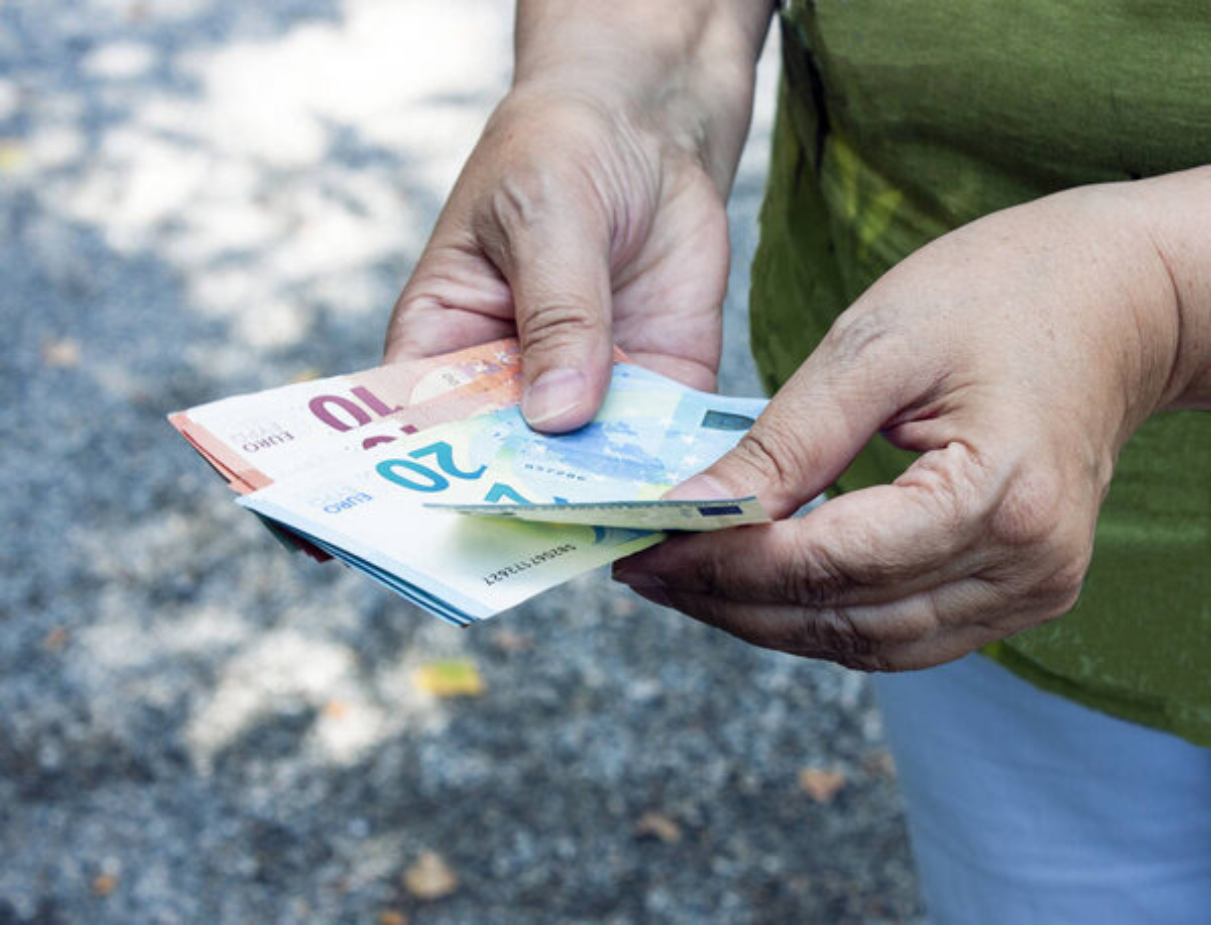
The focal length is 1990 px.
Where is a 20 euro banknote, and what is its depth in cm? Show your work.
Pixel: (507, 473)
Endpoints: (245, 505), (761, 408)
Apparent size = √((761 − 245)² + (505 − 408)²) = 525 px
Actual size ≈ 12.3 cm
Depth = focal length × actual size / apparent size = 1990 × 12.3 / 525 = 46.6 cm
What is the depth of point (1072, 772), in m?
0.51
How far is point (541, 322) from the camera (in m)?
0.48
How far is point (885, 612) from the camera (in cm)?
42.4
